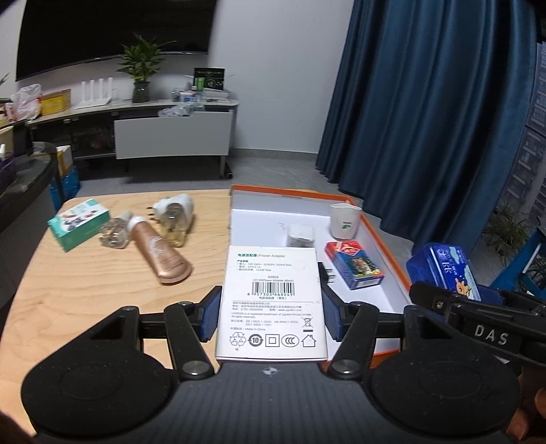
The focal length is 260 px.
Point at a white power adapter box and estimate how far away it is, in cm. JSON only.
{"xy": [272, 315], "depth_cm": 12.9}
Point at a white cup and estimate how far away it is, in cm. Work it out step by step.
Location: (344, 216)
Opposite edges: (330, 221), (359, 221)
Apparent span = 359 - 330 = 29 px
Real span ≈ 4.9 cm
Distance = focal length * real span / apparent span = 260 * 4.9 / 29 = 43.9 cm
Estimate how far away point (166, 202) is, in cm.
36.6
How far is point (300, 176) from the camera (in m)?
1.659
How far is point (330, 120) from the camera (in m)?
1.593
